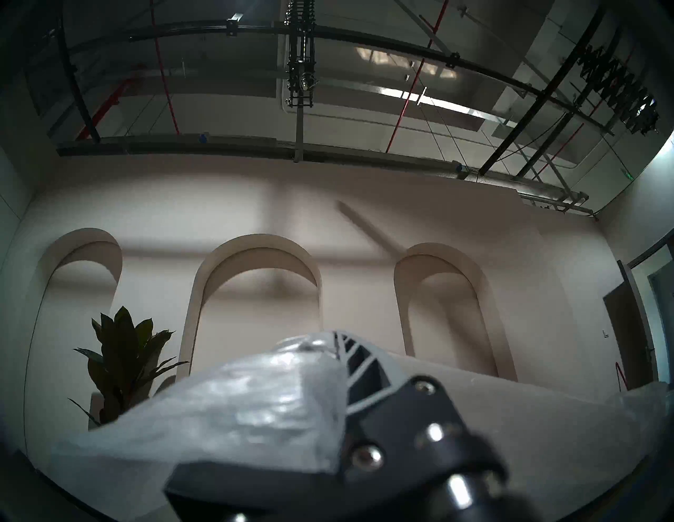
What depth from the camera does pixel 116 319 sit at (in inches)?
40.04

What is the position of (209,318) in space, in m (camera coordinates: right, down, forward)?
(-0.801, 0.379, 1.612)

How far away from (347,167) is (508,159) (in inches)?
128.37

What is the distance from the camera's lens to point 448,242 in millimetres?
2004

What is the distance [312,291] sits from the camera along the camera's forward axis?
1.818 meters

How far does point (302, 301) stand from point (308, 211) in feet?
2.231

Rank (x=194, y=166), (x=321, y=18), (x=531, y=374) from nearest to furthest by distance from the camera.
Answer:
(x=531, y=374) → (x=194, y=166) → (x=321, y=18)

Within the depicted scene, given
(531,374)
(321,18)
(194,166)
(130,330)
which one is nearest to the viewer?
(130,330)

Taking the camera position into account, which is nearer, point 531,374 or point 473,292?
point 531,374

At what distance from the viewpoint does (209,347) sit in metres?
1.526

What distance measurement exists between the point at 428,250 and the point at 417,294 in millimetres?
385

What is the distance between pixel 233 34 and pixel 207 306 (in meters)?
1.662

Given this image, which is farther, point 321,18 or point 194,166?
point 321,18

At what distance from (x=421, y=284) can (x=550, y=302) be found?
3.649ft

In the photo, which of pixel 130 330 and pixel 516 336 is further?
pixel 516 336

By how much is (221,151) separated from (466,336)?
247.6 centimetres

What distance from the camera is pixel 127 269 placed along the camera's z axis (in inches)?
57.78

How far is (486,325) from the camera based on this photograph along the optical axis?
6.153ft

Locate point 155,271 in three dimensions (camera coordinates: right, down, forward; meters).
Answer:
(-1.102, 0.072, 1.497)

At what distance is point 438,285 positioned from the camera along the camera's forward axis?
201.8 cm

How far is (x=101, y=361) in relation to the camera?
1.038m

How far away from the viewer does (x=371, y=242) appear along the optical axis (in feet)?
6.171

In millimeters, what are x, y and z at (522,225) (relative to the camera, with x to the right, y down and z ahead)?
(1823, -330, 2280)
